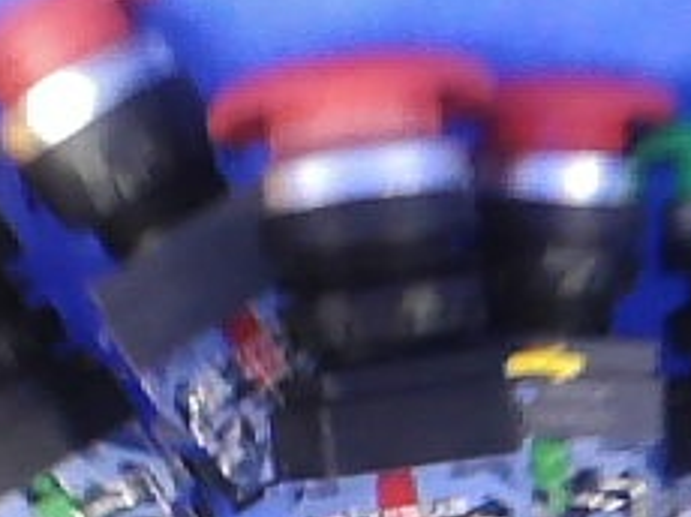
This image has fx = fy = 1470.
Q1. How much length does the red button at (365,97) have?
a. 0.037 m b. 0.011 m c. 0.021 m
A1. a

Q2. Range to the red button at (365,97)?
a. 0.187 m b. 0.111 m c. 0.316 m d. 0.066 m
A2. a

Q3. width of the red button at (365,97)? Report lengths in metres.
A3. 0.011 m.

